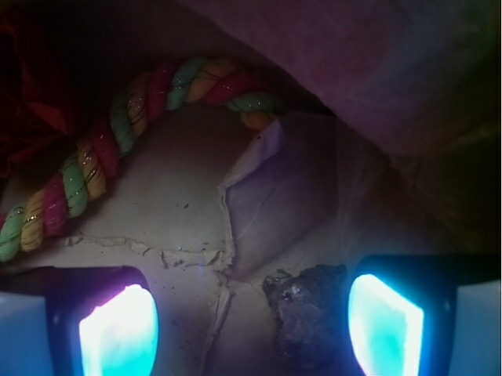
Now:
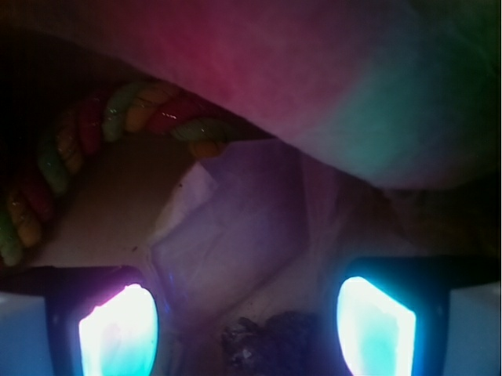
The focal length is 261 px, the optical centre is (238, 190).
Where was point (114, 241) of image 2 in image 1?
[169, 199]
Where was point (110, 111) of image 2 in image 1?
[178, 81]
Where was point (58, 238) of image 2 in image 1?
[120, 194]
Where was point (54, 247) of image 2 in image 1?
[116, 201]
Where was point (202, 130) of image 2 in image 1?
[256, 101]
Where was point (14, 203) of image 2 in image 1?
[88, 157]
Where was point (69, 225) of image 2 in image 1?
[130, 183]
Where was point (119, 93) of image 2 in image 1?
[186, 67]
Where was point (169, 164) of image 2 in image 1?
[220, 133]
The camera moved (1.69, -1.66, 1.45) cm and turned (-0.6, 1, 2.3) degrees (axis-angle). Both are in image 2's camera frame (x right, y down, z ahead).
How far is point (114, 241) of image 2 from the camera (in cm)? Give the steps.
Match in image 1: (169, 199)
Lens distortion: small
With the camera's turn undone = (169, 199) rotated by (0.6, -1, -2.3) degrees = (164, 199)
Parallax in x = 164 - 114 = 50 px
Pixels from centre = 164 - 238 = -74 px
Depth = (focal length · move right - pixels from centre · move ahead) / parallax = (261 · 1.69 - (-74) · 1.45) / 50 = (441.09 - (-107.3)) / 50 = 548.39 / 50 = 11.0 cm
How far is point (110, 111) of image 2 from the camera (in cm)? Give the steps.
Match in image 1: (178, 81)
Lens distortion: small
With the camera's turn undone = (178, 81) rotated by (0.6, -1, -2.3) degrees = (168, 80)
Parallax in x = 168 - 110 = 58 px
Pixels from centre = 168 - 238 = -70 px
Depth = (focal length · move right - pixels from centre · move ahead) / parallax = (261 · 1.69 - (-70) · 1.45) / 58 = (441.09 - (-101.5)) / 58 = 542.59 / 58 = 9.4 cm
